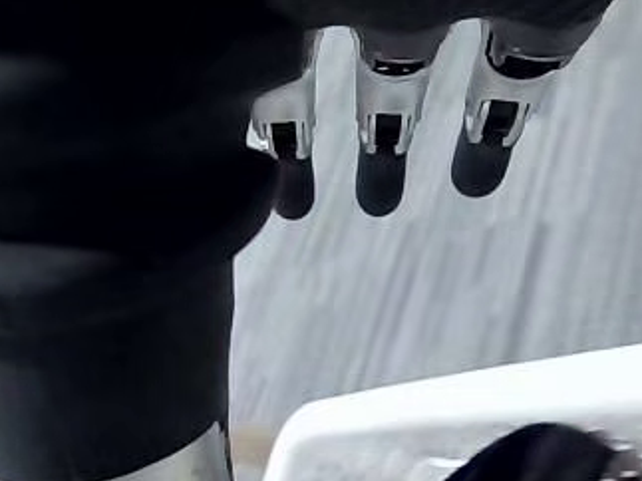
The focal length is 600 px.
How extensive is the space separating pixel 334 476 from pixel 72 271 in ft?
1.036

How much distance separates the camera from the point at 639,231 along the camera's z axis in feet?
3.052

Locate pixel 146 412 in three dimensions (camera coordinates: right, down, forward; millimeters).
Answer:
(-18, 18, 60)

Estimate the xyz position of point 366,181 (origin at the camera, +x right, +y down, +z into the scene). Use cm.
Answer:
(1.4, -1.7, 18.8)

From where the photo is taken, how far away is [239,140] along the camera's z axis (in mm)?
61

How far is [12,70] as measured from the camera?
0.046m

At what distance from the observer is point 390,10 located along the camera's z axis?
0.234 ft

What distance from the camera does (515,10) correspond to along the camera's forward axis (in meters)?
0.079

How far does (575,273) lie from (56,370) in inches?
40.65

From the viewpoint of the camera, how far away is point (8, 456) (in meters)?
0.058

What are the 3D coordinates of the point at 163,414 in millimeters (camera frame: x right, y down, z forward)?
(-17, 18, 61)

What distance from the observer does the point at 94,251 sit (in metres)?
0.052

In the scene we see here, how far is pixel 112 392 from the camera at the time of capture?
0.187 ft

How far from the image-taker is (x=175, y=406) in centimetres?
6.2

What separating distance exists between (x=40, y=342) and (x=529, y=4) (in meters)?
0.067

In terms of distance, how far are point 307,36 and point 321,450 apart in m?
0.307

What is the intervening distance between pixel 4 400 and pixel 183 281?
0.021 meters
